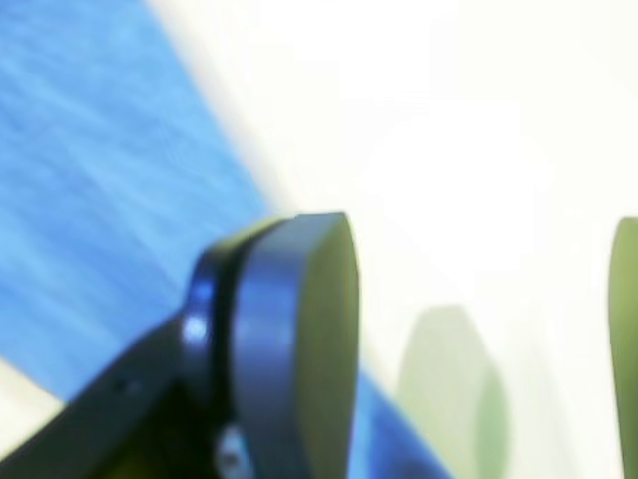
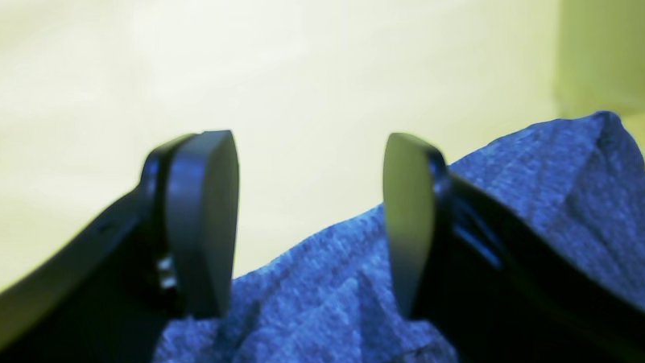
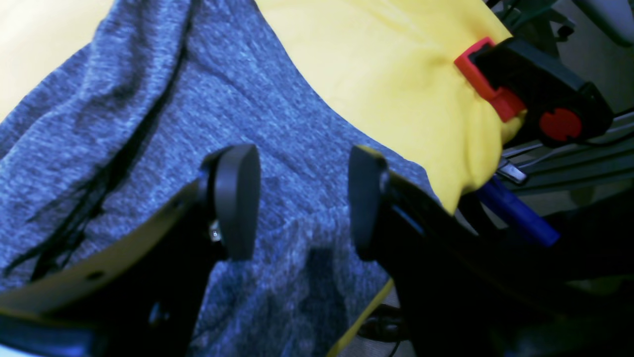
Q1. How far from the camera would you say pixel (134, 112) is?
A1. 138 mm

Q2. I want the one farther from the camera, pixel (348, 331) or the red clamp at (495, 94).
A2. the red clamp at (495, 94)

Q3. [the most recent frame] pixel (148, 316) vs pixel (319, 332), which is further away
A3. pixel (319, 332)

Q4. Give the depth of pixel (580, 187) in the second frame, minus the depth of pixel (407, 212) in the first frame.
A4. 63 mm

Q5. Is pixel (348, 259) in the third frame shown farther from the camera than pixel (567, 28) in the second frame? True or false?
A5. false

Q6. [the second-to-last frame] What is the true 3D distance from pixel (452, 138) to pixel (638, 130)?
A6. 112 mm

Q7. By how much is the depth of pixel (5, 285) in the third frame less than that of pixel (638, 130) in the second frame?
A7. 135 mm

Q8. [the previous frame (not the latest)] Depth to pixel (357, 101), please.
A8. 242 mm

